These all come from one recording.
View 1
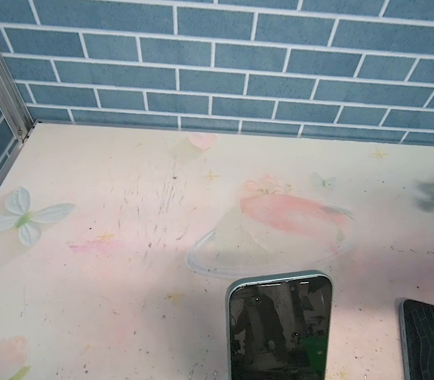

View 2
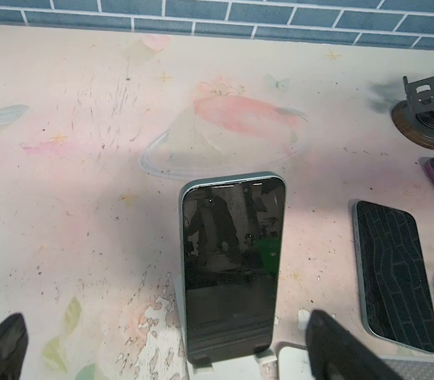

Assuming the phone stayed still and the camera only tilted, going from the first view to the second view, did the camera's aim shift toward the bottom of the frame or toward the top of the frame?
toward the bottom of the frame

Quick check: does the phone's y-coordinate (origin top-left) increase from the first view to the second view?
no

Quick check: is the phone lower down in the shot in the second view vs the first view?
no

